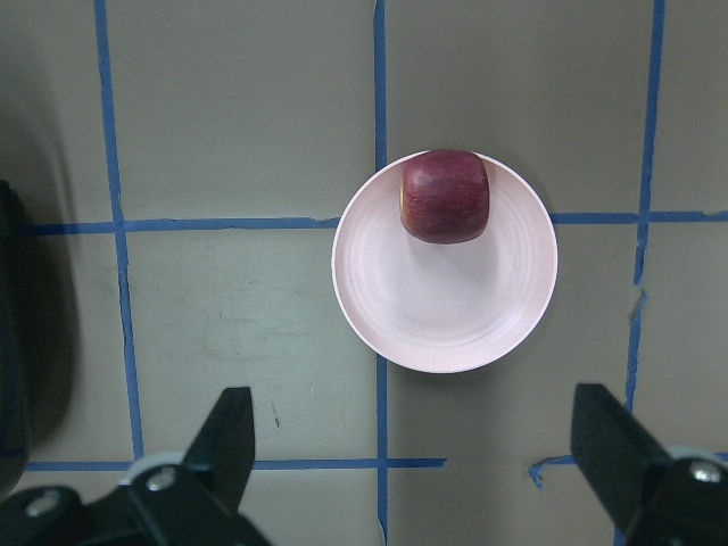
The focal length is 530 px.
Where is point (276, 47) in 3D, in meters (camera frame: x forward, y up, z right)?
(0.461, 0.194, -0.084)

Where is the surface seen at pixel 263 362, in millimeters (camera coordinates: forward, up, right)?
(507, -87, -105)

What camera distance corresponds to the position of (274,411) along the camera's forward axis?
1.691 ft

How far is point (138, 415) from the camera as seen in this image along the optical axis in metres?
0.52

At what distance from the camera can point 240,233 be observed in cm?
48.7

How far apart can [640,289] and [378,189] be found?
0.26 meters

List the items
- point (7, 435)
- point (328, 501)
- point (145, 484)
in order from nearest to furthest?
1. point (145, 484)
2. point (7, 435)
3. point (328, 501)

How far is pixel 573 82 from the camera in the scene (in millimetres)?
466

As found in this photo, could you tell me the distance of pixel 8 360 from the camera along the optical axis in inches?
17.65

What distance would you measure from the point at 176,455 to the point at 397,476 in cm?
21.8

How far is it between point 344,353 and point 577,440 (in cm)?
37.4

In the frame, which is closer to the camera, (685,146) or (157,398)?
(685,146)

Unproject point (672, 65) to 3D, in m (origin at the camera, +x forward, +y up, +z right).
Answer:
(0.464, 0.180, 0.262)

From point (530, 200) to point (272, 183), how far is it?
22.8 centimetres

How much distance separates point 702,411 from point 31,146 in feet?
2.21

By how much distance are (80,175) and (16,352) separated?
0.16 metres

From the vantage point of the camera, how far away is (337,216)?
48.5 centimetres

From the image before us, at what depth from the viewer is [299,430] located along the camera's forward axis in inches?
20.42

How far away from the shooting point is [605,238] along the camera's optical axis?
1.603ft

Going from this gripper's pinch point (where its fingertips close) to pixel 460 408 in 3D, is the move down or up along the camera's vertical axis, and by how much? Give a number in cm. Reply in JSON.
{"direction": "down", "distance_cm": 9.5}

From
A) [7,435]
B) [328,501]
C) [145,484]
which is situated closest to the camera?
[145,484]

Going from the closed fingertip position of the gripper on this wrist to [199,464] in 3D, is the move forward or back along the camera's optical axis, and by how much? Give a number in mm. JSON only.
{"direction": "back", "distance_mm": 50}

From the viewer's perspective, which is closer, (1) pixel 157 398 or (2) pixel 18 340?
(2) pixel 18 340

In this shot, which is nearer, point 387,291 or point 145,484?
point 145,484

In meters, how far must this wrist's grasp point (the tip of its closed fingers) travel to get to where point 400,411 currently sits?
0.37

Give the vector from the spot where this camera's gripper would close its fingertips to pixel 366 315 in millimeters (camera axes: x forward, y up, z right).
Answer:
(325, -2, -17)

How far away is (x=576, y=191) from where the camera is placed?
0.48 metres
